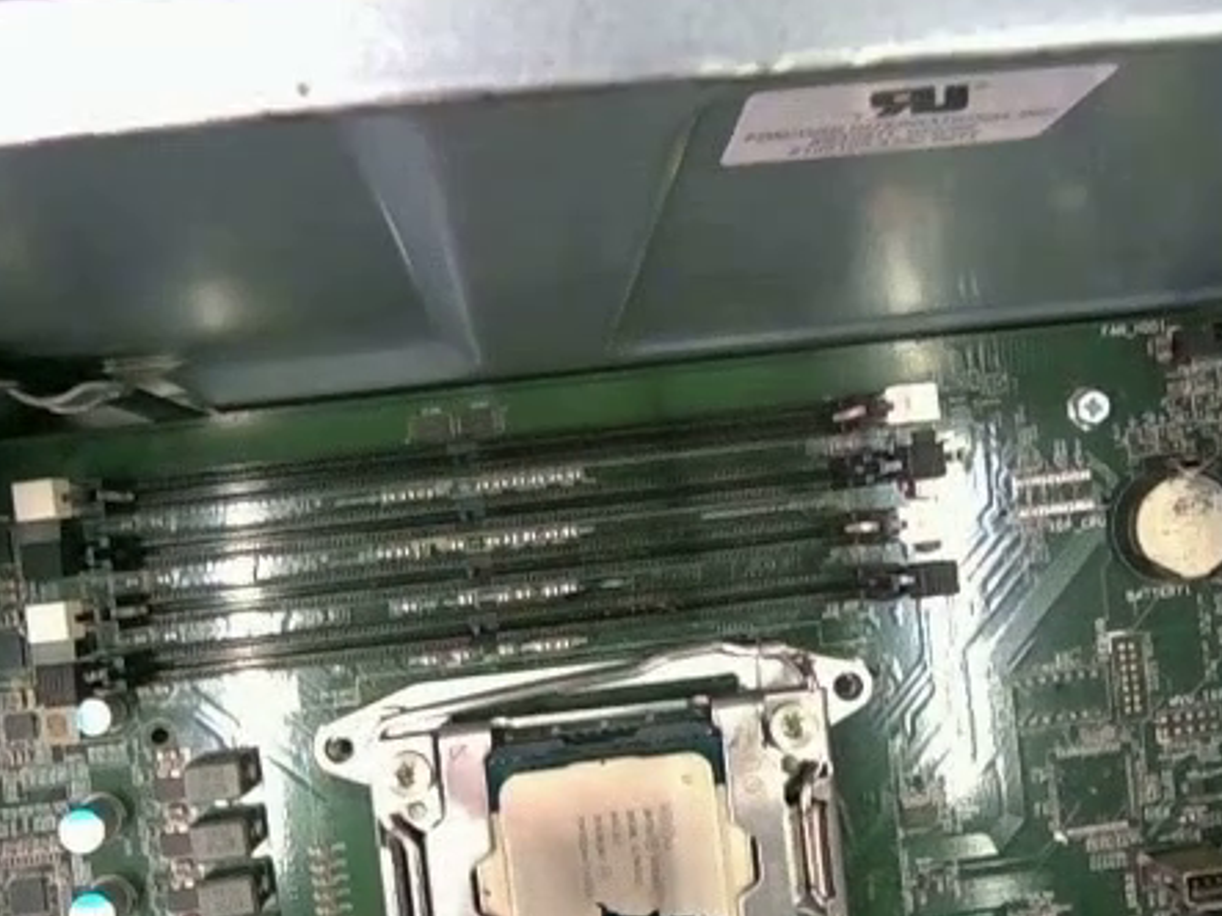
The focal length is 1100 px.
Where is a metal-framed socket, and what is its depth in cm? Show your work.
Pixel: (442, 878)
Endpoints: (383, 874), (836, 828)
Apparent size = sqrt((836 - 383)^2 + (874 - 828)^2) = 455 px
Actual size: about 8.3 cm
Distance from the camera = focal length * actual size / apparent size = 1100 * 8.3 / 455 = 20.1 cm
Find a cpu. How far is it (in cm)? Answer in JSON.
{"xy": [597, 842], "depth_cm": 19.7}
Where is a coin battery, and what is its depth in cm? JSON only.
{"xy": [1173, 525], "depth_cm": 20.4}
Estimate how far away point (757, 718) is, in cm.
20.0
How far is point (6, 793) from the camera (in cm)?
19.9
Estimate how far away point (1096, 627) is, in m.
0.210
